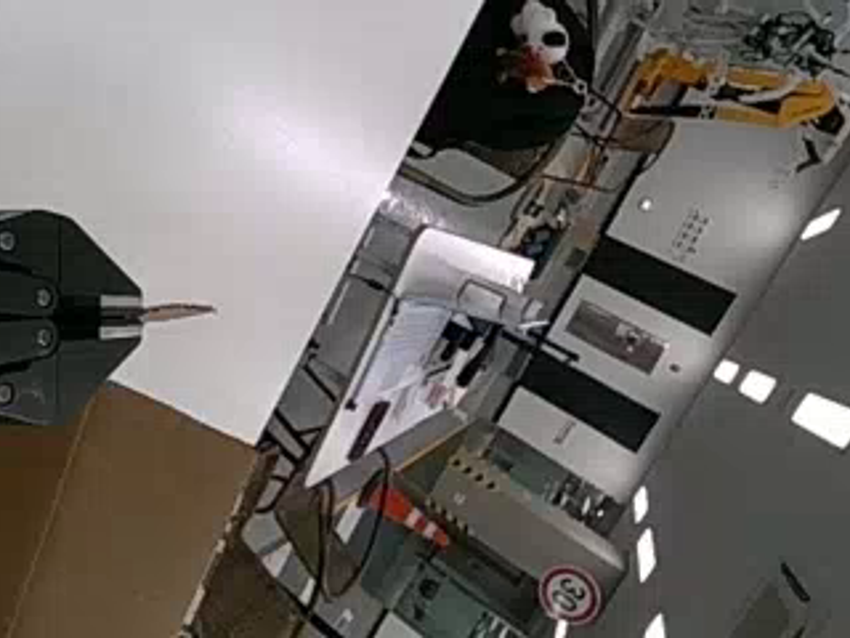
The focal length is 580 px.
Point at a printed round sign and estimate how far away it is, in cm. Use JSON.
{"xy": [569, 588], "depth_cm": 446.9}
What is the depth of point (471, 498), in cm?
800.7
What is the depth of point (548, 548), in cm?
758.5
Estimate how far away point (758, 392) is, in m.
6.219
